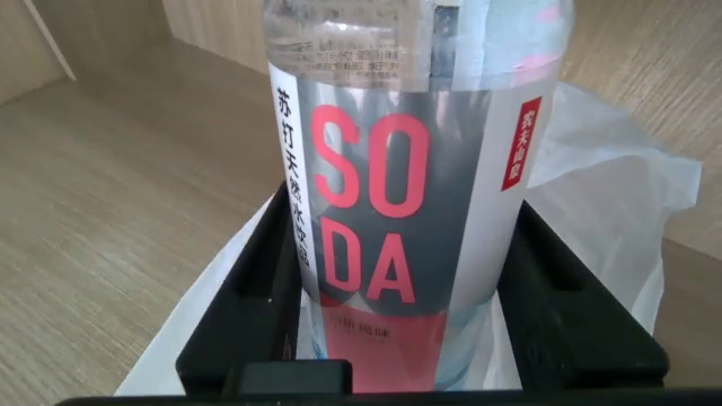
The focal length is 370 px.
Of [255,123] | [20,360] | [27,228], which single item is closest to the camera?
[20,360]

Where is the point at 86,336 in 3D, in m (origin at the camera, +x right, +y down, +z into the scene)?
(-0.184, 0.091, 0.244)

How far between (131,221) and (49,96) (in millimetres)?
223

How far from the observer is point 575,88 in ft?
0.928

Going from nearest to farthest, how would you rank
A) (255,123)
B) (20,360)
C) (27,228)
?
(20,360) → (27,228) → (255,123)

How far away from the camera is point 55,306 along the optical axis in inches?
10.04

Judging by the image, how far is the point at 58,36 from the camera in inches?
16.07

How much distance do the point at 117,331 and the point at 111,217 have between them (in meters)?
0.106

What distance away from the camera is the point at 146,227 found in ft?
0.997

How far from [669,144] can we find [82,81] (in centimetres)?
58.8

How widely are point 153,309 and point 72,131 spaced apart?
9.24 inches

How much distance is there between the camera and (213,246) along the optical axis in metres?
0.298

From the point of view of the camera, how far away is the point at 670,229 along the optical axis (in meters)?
0.324

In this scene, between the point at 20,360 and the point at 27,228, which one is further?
the point at 27,228

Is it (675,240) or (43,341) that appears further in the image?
(675,240)

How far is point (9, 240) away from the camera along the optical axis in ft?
0.933

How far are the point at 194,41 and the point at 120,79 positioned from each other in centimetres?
10.7

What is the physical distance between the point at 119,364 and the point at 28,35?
381 mm

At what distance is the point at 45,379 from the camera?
0.740 ft

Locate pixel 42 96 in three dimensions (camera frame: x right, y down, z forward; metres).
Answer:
(-0.350, -0.116, 0.400)

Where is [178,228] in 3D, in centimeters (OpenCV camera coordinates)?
(-15.2, 2.3, 30.7)

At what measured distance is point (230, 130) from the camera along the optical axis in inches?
15.46

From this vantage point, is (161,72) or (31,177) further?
(161,72)
